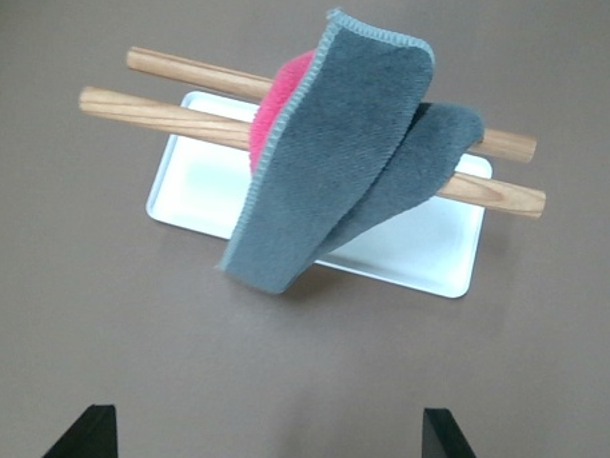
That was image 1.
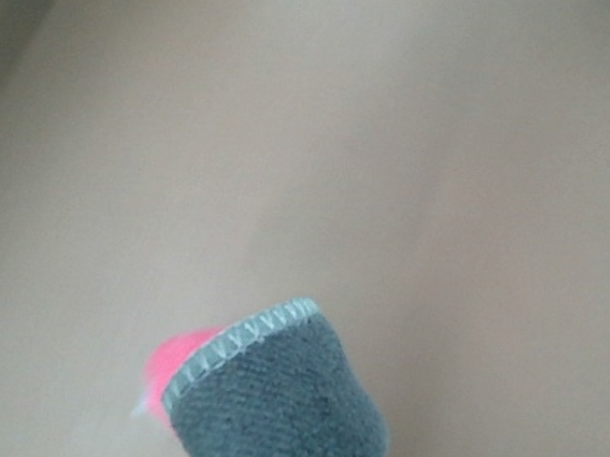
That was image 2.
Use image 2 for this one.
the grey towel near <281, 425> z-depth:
0.114 m
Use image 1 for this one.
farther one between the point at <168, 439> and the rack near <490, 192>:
the point at <168, 439>
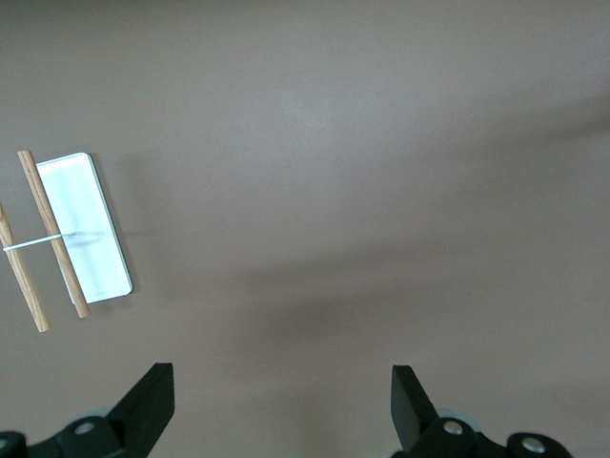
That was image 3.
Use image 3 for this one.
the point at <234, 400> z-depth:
0.649 m
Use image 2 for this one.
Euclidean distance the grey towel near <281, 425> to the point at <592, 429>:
0.456 m
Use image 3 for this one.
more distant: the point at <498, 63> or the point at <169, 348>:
the point at <169, 348>
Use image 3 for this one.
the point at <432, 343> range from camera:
0.621 m
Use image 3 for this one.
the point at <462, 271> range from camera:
0.599 m
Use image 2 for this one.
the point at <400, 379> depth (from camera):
0.462 m
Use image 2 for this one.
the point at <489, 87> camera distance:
0.565 m
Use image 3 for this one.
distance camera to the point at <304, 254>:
0.602 m
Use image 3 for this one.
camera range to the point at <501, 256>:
0.593 m
